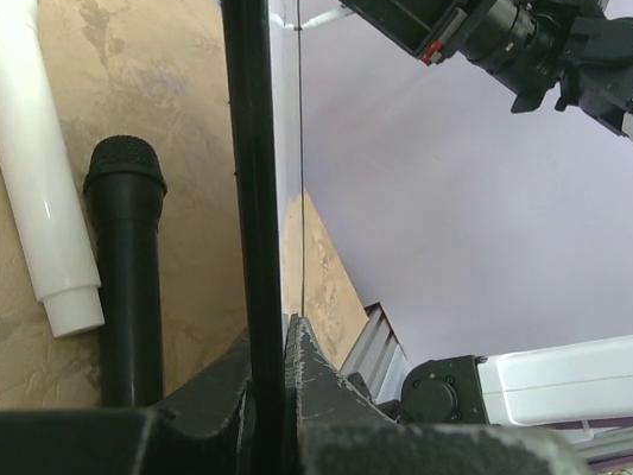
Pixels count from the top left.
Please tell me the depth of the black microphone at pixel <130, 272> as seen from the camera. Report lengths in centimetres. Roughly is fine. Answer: 26 cm
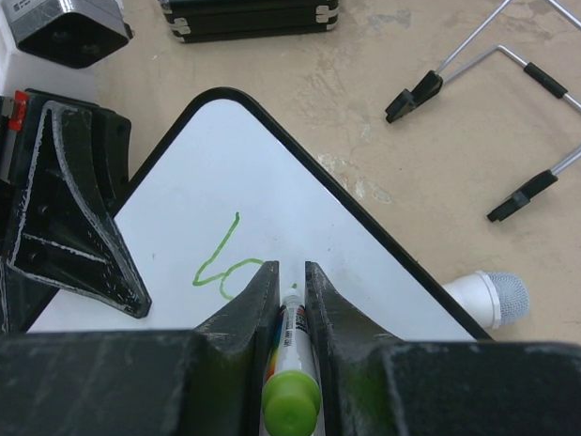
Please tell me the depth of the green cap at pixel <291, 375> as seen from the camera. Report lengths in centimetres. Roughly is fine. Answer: 8 cm
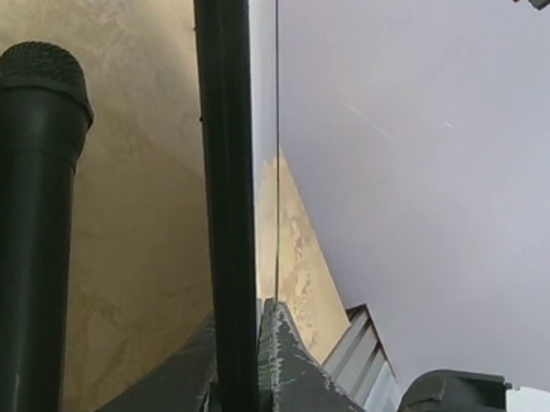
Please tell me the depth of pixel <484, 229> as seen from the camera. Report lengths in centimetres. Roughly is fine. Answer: 62 cm
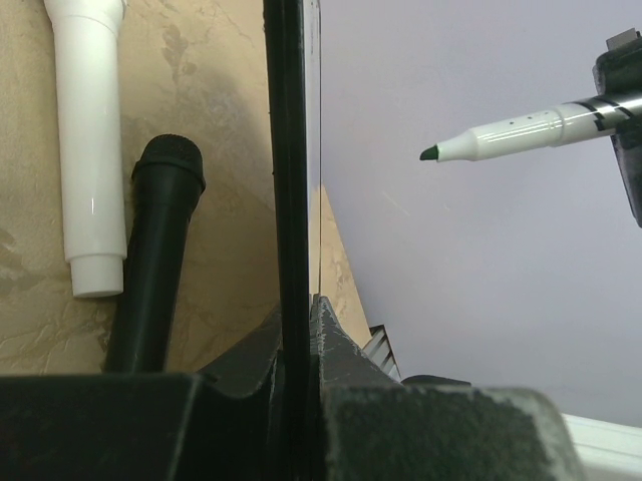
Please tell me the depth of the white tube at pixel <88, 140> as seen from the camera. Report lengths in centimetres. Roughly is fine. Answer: 23 cm
